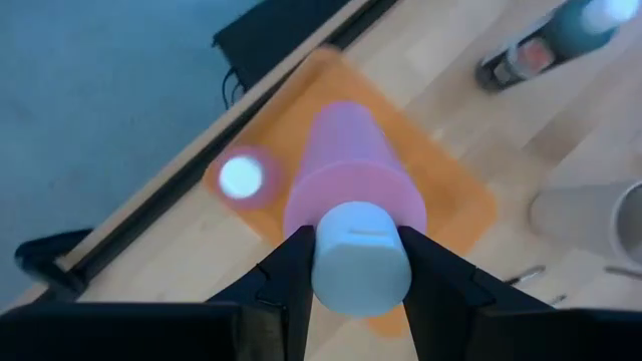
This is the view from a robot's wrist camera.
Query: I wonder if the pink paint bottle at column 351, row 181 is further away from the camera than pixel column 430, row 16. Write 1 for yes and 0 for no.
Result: 0
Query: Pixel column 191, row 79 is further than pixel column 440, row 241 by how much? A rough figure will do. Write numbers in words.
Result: Seventy-nine centimetres.
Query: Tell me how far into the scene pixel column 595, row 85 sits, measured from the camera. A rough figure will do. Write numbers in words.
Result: Forty-two centimetres.
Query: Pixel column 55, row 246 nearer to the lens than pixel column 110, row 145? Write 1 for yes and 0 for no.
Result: 1
